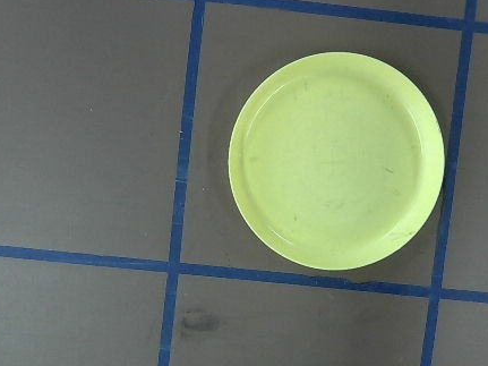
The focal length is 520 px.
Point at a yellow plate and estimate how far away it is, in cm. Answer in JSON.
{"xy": [335, 161], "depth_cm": 46.0}
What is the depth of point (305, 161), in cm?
45.9
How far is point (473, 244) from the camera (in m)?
0.47
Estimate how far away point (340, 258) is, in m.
0.46
